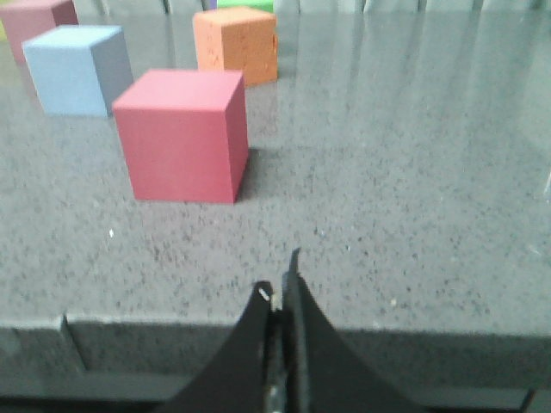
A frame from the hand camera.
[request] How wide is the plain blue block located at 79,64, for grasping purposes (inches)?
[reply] I'd estimate 3.2 in.
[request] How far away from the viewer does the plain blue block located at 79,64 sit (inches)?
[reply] The depth is 13.7 in.
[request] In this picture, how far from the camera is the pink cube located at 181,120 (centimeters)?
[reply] Estimated at 22.9 cm.
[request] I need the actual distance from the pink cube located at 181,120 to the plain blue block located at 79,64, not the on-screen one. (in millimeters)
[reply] 175 mm
